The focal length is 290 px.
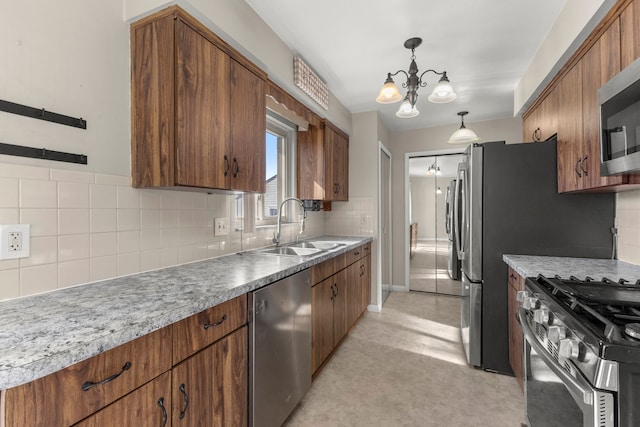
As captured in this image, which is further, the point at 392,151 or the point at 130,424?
the point at 392,151

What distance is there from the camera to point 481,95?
3182 millimetres

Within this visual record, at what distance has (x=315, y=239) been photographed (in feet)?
10.6

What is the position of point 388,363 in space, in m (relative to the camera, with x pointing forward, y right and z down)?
(2.36, 0.56, 1.22)

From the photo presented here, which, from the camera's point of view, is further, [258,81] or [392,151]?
[392,151]

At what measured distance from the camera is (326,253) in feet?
7.05

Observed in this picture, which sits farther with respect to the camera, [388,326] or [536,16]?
[388,326]

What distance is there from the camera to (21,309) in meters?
0.95

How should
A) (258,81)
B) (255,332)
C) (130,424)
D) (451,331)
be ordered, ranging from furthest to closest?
(451,331) > (258,81) > (255,332) > (130,424)

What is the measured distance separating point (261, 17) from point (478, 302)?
8.46ft

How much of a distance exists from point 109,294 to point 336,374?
1.70 metres

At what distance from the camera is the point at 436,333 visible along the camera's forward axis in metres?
2.93

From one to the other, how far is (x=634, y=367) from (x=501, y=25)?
217 centimetres

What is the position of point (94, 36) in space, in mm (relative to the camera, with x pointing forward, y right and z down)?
(1311, -1018, -799)

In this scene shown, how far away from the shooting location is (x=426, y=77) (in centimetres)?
281

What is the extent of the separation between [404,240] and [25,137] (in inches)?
164

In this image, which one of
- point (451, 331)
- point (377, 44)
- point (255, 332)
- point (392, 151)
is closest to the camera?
point (255, 332)

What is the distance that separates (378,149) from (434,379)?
2526 mm

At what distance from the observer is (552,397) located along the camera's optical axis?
45.6 inches

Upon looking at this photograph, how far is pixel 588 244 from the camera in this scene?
2.01 m

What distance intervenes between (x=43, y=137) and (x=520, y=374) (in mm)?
2900

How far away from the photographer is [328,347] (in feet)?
7.57

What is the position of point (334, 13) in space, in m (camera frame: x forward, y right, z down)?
(1.89, 0.09, -1.31)
